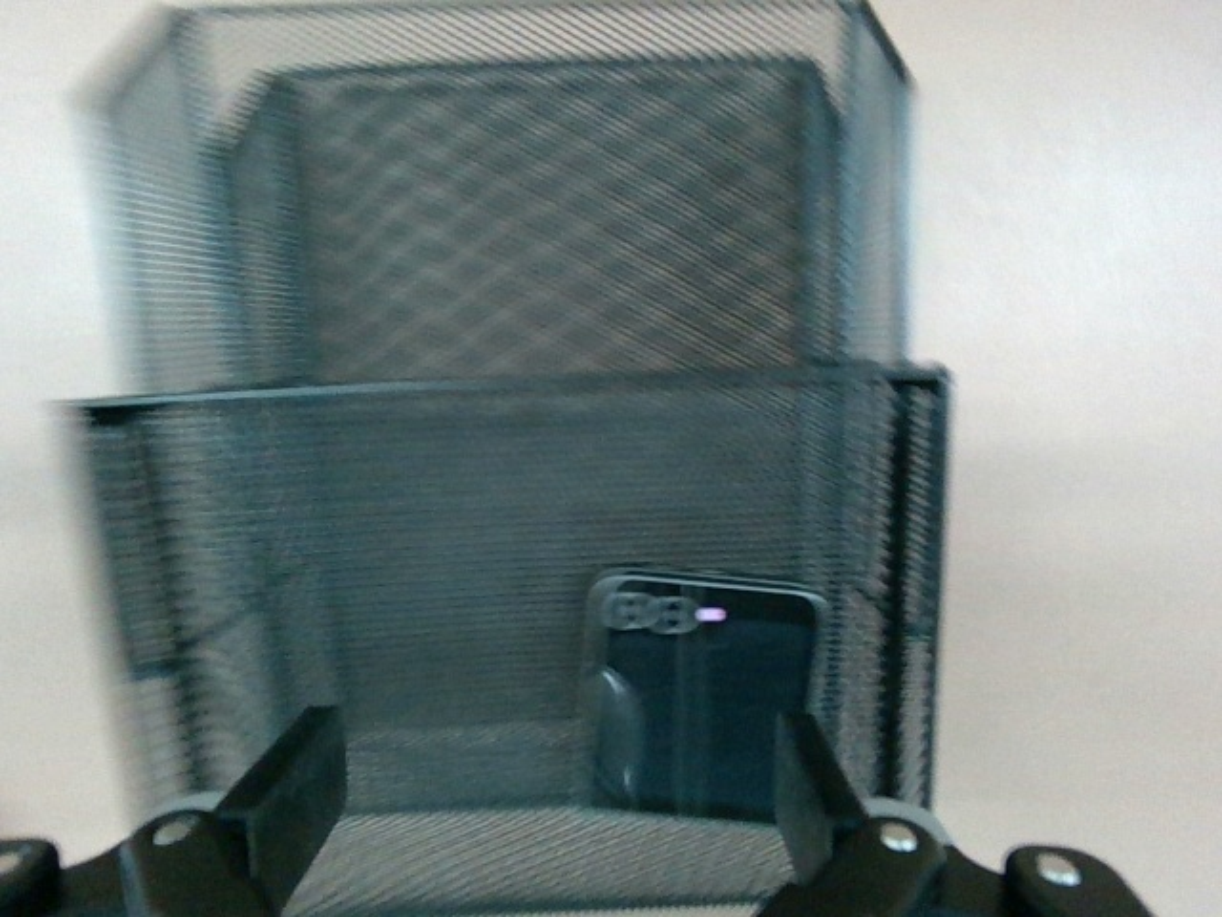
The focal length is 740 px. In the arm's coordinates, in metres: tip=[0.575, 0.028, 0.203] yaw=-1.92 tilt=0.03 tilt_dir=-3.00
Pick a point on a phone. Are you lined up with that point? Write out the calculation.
Phone: at (707, 654)
Where the gripper would land: (584, 525)
Gap right in the picture ~ 0.041 m
Gap up in the picture ~ -0.011 m
Picture right, in the arm's axes = (cos(yaw), sin(yaw)) = (cos(-1.92), sin(-1.92)) = (-0.342, -0.940)
Picture up, in the arm's axes = (-sin(yaw), cos(yaw)) = (0.940, -0.342)
Move = gap right * picture right + gap up * picture up = 0.041 * (-0.342, -0.940) + (-0.011) * (0.940, -0.342) = (-0.024, -0.035) m
Goal = tip + move = (0.575, 0.028) + (-0.024, -0.035) = (0.551, -0.007) m
Length of the move = sqrt((-0.024)**2 + (-0.035)**2) = 0.042 m
Lined up (within 0.02 m)? 0.042 >= 0.02, so no
